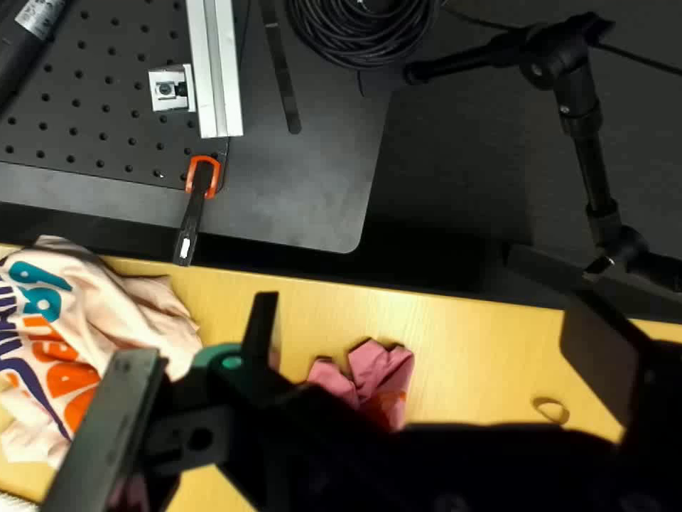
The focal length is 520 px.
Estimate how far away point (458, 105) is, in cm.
131.5
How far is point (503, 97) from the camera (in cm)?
132.9
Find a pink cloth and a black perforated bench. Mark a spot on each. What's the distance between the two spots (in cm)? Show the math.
Pink cloth: at (375, 377), depth ≈ 59.6 cm
Black perforated bench: at (89, 93), depth ≈ 48.2 cm
Gap across the image ≈ 39.7 cm
Depth gap = 59.6 − 48.2 = 11.4 cm
Total distance = √(gap across the image² + depth gap²) = √(39.7² + 11.4²) = 41.3 cm
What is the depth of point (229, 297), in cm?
55.6
